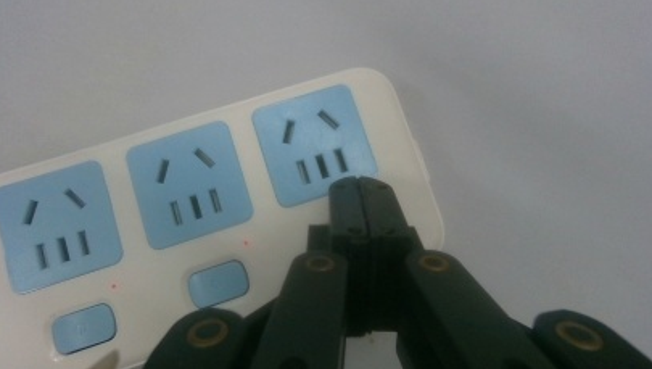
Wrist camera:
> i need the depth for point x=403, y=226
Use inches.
3.1 in
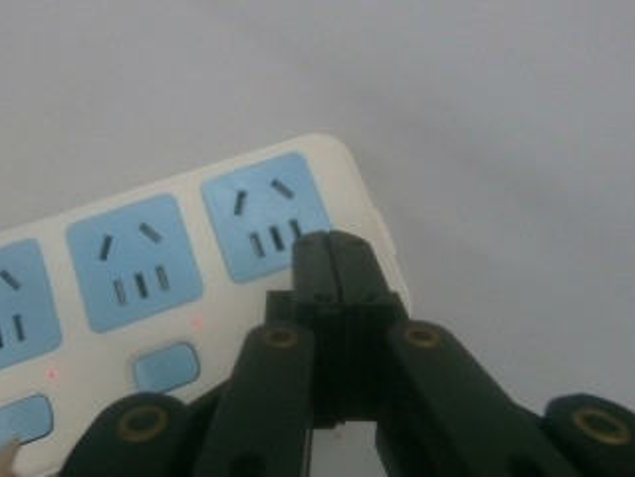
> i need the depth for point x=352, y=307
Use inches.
3.0 in
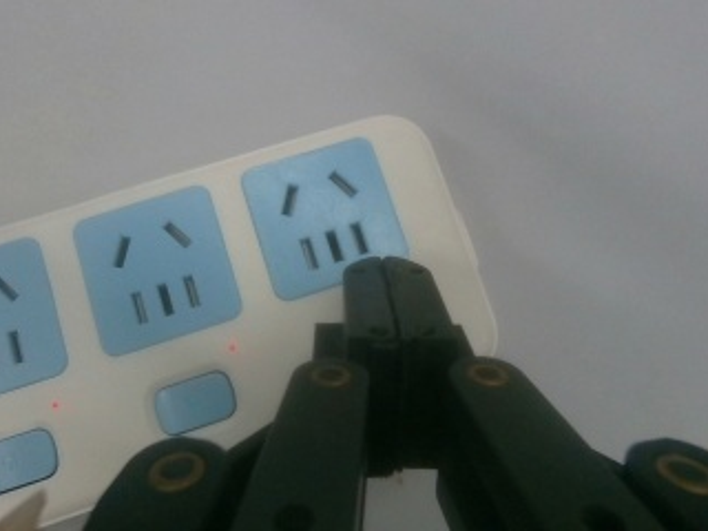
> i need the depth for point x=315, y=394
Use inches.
2.6 in
